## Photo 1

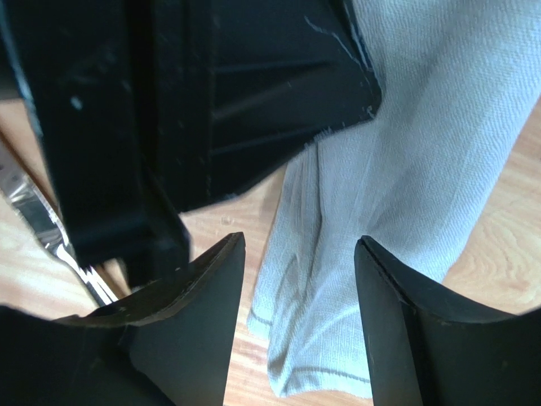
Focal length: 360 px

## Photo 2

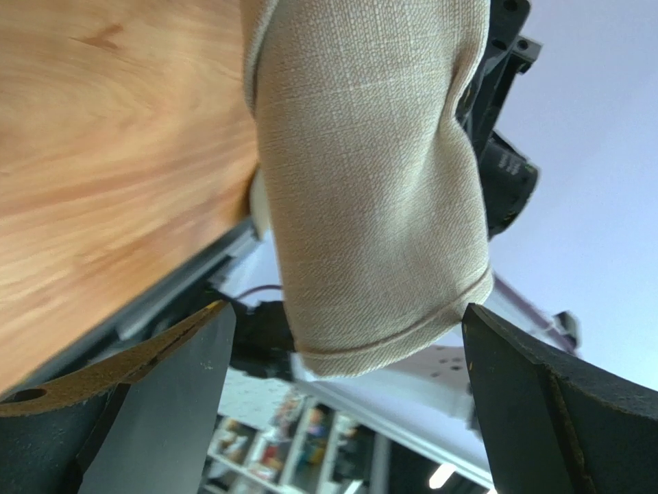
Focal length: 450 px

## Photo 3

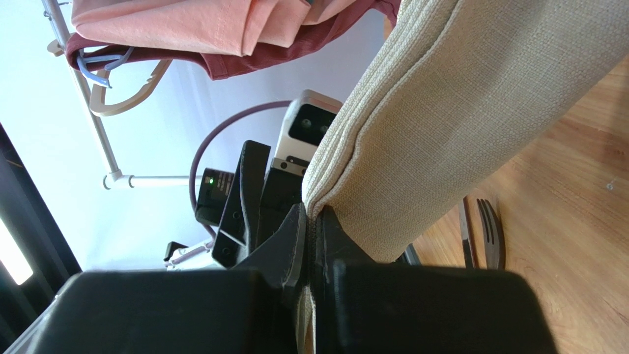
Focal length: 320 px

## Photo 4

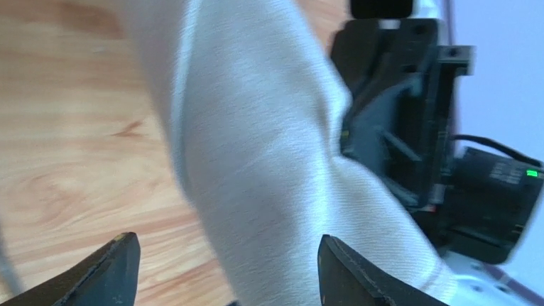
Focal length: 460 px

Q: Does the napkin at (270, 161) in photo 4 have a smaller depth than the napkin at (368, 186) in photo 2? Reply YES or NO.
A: NO
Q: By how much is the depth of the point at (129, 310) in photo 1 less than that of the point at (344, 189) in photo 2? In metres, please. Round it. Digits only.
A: 0.06
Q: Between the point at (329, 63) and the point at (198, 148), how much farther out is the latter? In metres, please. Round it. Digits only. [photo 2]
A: 0.22
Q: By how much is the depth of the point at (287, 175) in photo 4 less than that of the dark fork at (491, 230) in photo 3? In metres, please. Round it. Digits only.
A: 0.07
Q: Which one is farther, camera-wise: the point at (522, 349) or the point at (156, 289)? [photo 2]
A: point at (156, 289)
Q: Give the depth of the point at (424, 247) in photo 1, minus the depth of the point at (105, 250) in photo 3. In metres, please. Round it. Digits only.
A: -0.75
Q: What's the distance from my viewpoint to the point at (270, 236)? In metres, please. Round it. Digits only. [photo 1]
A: 0.18
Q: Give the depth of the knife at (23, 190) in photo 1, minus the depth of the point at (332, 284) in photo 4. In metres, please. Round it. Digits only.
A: 0.06
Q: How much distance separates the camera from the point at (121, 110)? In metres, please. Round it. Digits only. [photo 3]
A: 0.36
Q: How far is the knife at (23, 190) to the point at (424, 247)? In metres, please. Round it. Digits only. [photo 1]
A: 0.19
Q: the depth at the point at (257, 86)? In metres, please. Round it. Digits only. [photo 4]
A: 0.18
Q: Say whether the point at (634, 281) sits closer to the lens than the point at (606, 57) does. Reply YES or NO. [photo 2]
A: NO
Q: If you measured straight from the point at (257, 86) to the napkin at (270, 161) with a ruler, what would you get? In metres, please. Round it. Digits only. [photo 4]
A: 0.03
